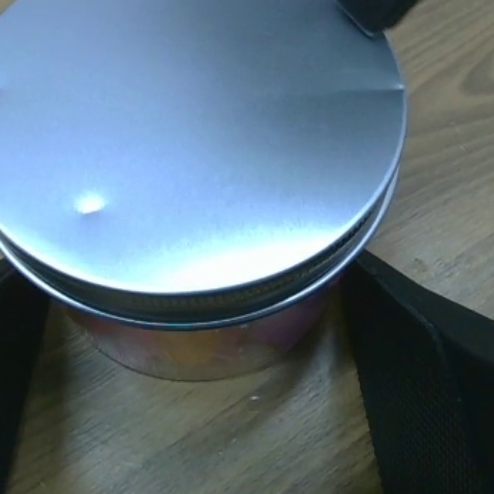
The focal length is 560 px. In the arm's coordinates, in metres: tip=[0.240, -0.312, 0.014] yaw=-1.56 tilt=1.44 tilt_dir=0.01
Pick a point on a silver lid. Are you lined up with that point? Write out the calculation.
Silver lid: at (180, 123)
Spot straight below the gripper: (194, 258)
Offset right in the image ≈ 0.000 m
Offset up in the image ≈ -0.004 m
Image right, in the arm's axes = (cos(yaw), sin(yaw)) = (cos(-1.56), sin(-1.56)) = (0.011, -1.000)
Image up, in the arm's axes = (-sin(yaw), cos(yaw)) = (1.000, 0.011)
Move = offset right × image right + offset up × image up = 0.000 × (0.011, -1.000) + (-0.004) × (1.000, 0.011) = (-0.004, 0.000) m
Goal = tip + move = (0.240, -0.312) + (-0.004, 0.000) = (0.236, -0.312) m
Length of the move = √((-0.004)² + 0.000²) = 0.004 m
Lined up (within 0.02 m)? 0.004 < 0.02, so yes
